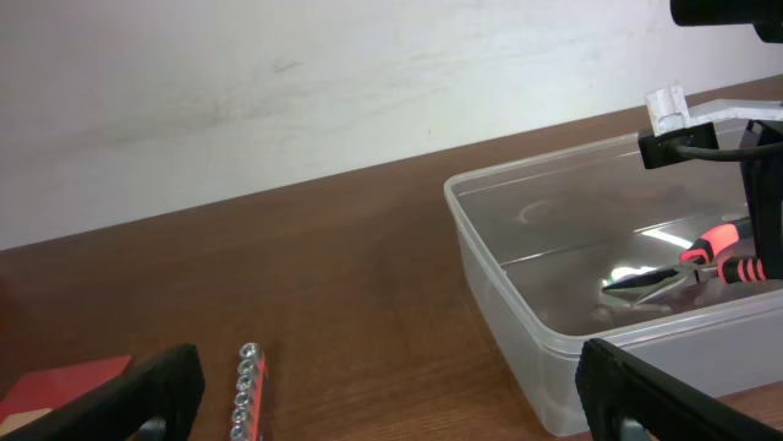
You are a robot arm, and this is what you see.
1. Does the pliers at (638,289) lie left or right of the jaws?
right
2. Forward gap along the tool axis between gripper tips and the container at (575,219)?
10.0 inches
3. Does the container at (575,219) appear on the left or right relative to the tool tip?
right
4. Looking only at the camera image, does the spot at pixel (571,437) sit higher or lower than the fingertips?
lower
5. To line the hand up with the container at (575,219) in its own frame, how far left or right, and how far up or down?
right 6.5 inches / down 3.3 inches
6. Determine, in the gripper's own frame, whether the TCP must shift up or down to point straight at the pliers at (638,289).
down
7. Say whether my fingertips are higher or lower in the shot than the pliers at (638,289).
lower
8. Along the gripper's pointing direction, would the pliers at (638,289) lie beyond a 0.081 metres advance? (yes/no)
yes
